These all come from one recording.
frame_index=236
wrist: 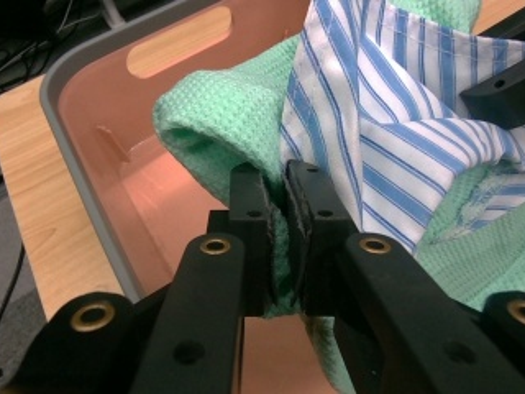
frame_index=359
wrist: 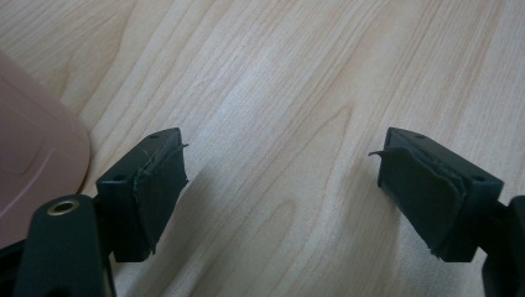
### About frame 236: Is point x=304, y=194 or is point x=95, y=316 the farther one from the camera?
Between point x=304, y=194 and point x=95, y=316, the object deeper in the scene is point x=304, y=194.

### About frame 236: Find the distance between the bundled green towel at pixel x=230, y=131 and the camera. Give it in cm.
The bundled green towel at pixel x=230, y=131 sits 9.9 centimeters from the camera.

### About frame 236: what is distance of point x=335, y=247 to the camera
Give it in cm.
The camera depth at point x=335, y=247 is 8.0 centimeters.

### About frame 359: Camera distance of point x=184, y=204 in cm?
The estimated depth of point x=184, y=204 from the camera is 10.4 centimeters.

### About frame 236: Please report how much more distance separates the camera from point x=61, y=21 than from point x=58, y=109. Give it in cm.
Point x=61, y=21 is more remote from the camera than point x=58, y=109 by 136.5 centimeters.

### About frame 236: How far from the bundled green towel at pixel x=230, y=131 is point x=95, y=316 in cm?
Straight-line distance, point x=95, y=316 to the bundled green towel at pixel x=230, y=131: 5.9 centimeters.

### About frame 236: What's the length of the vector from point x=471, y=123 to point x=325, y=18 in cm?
The direct distance between point x=471, y=123 and point x=325, y=18 works out to 5.6 centimeters.

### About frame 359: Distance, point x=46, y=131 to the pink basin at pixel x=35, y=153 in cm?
The distance separating point x=46, y=131 and the pink basin at pixel x=35, y=153 is roughly 0.8 centimeters.

